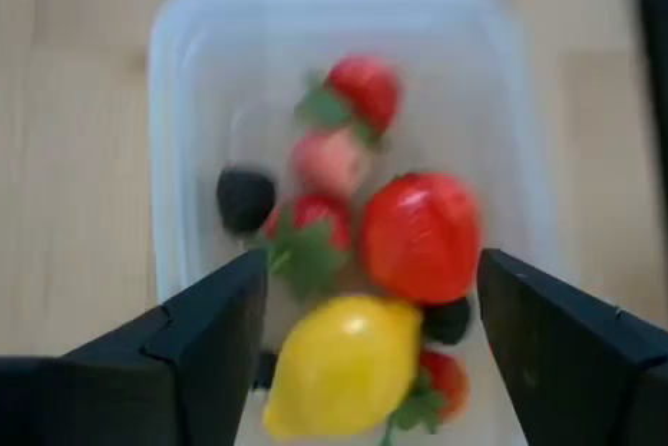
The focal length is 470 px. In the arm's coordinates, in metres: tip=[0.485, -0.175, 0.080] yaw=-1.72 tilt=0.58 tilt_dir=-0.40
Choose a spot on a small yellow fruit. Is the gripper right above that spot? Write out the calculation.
Small yellow fruit: pixel (346, 373)
Going straight down, the gripper lands at: (335, 280)
Gap right in the image: about -0.001 m
Gap up in the image: about -0.028 m
Image right, in the arm's axes = (cos(yaw), sin(yaw)) = (cos(-1.72), sin(-1.72)) = (-0.149, -0.989)
Image up, in the arm's axes = (-sin(yaw), cos(yaw)) = (0.989, -0.149)
Move = gap right * image right + gap up * image up = -0.001 * (-0.149, -0.989) + (-0.028) * (0.989, -0.149) = (-0.028, 0.005) m
Goal = tip + move = (0.485, -0.175) + (-0.028, 0.005) = (0.457, -0.170) m
Length of the move = sqrt((-0.028)^2 + 0.005^2) = 0.028 m
Lined up (within 0.02 m)? 0.028 >= 0.02, so no
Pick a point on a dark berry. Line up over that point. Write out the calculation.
Dark berry: pixel (247, 192)
Going straight down, the gripper lands at: (335, 280)
Gap right in the image: about -0.033 m
Gap up in the image: about 0.032 m
Image right, in the arm's axes = (cos(yaw), sin(yaw)) = (cos(-1.72), sin(-1.72)) = (-0.149, -0.989)
Image up, in the arm's axes = (-sin(yaw), cos(yaw)) = (0.989, -0.149)
Move = gap right * image right + gap up * image up = -0.033 * (-0.149, -0.989) + 0.032 * (0.989, -0.149) = (0.037, 0.028) m
Goal = tip + move = (0.485, -0.175) + (0.037, 0.028) = (0.522, -0.147) m
Length of the move = sqrt(0.037^2 + 0.028^2) = 0.046 m
Lined up to begin with (within 0.02 m)? 0.046 >= 0.02, so no
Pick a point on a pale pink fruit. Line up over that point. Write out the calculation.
Pale pink fruit: pixel (330, 158)
Going straight down, the gripper lands at: (335, 280)
Gap right in the image: about -0.003 m
Gap up in the image: about 0.042 m
Image right, in the arm's axes = (cos(yaw), sin(yaw)) = (cos(-1.72), sin(-1.72)) = (-0.149, -0.989)
Image up, in the arm's axes = (-sin(yaw), cos(yaw)) = (0.989, -0.149)
Move = gap right * image right + gap up * image up = -0.003 * (-0.149, -0.989) + 0.042 * (0.989, -0.149) = (0.042, -0.003) m
Goal = tip + move = (0.485, -0.175) + (0.042, -0.003) = (0.527, -0.178) m
Length of the move = sqrt(0.042^2 + (-0.003)^2) = 0.042 m
Lined up to begin with (within 0.02 m)? 0.042 >= 0.02, so no
